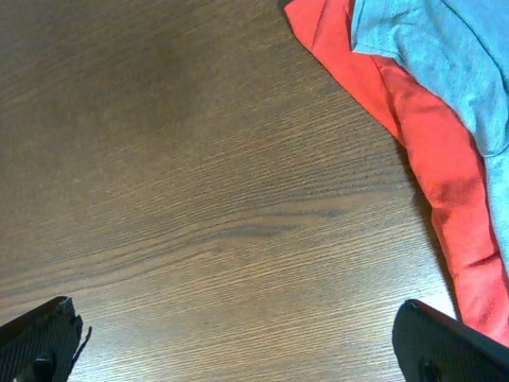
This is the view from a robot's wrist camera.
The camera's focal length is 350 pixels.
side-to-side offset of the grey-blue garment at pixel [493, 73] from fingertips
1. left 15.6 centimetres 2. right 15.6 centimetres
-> 2
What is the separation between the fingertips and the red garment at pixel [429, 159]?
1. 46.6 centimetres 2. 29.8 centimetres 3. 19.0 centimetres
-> 3
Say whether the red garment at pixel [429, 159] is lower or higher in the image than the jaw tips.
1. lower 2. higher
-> 2
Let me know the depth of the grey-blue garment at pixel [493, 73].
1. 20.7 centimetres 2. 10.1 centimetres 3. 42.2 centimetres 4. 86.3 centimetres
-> 1
